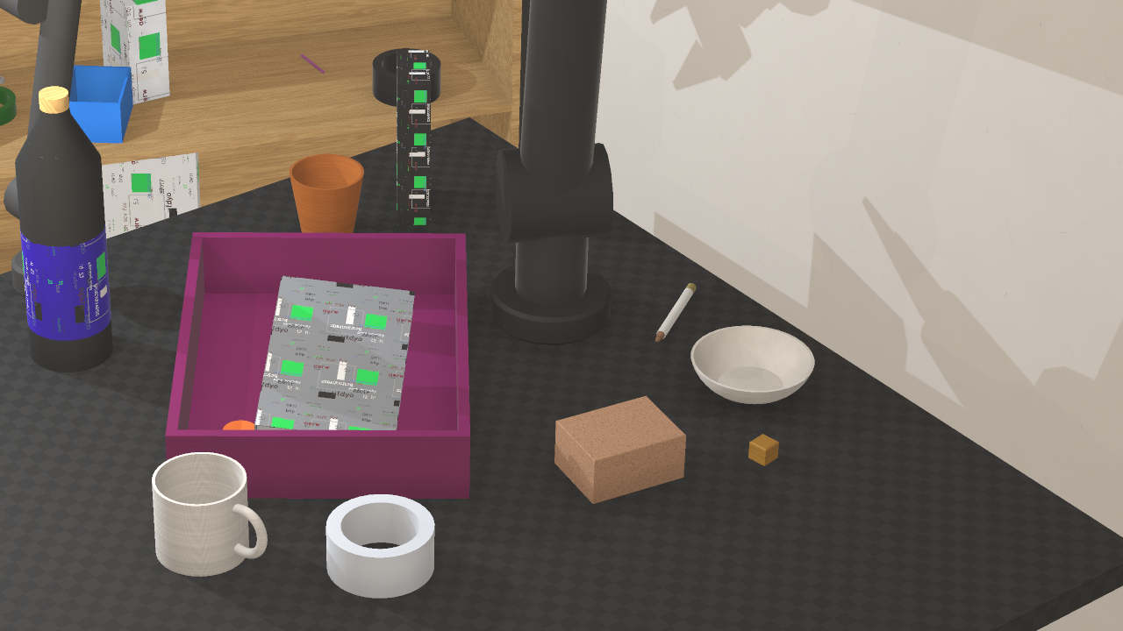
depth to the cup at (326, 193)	3.30 m
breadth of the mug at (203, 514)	0.10 m
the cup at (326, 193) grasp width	0.07 m
